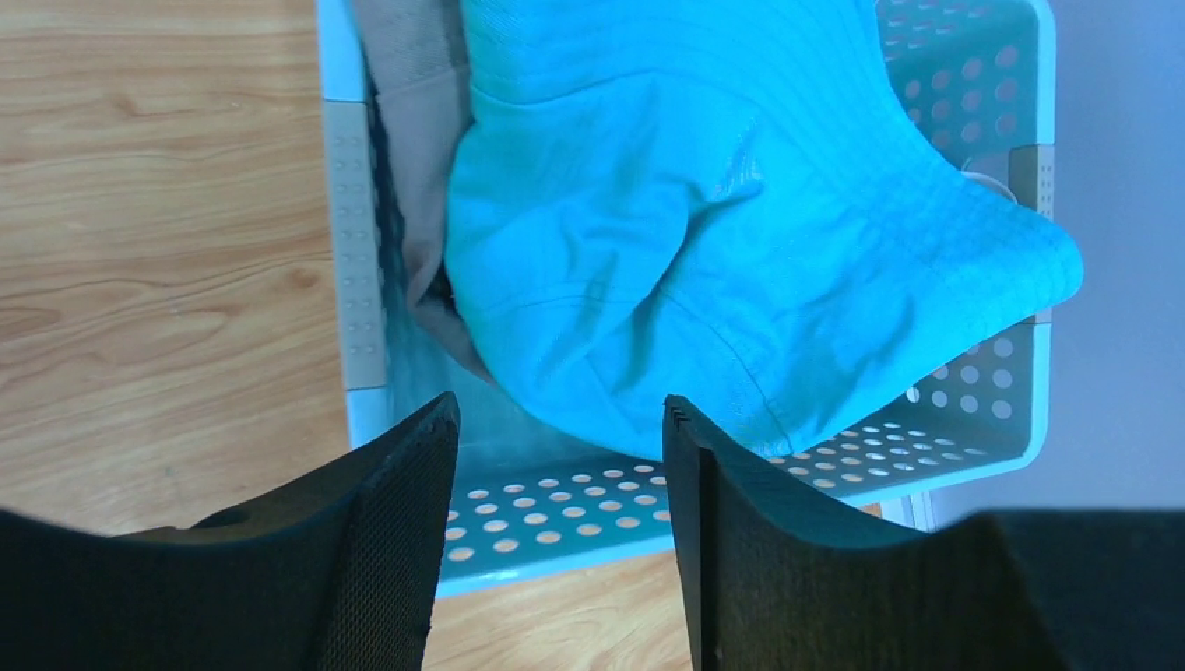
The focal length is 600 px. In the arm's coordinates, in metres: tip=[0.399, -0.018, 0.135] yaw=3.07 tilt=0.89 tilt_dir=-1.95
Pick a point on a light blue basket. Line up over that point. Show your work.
Light blue basket: pixel (556, 502)
Going straight down, the gripper lands at: (503, 381)
Gap right in the image ≈ 0.023 m
Gap up in the image ≈ -0.049 m
Image right, in the arm's axes = (cos(yaw), sin(yaw)) = (cos(3.07), sin(3.07)) = (-0.997, 0.072)
Image up, in the arm's axes = (-sin(yaw), cos(yaw)) = (-0.072, -0.997)
Move = gap right · image right + gap up · image up = 0.023 · (-0.997, 0.072) + (-0.049) · (-0.072, -0.997) = (-0.019, 0.051) m
Target = tip + move = (0.399, -0.018) + (-0.019, 0.051) = (0.380, 0.033) m
Distance to move = √((-0.019)² + 0.051²) = 0.054 m
Lined up already (within 0.02 m)? 0.054 ≥ 0.02, so no
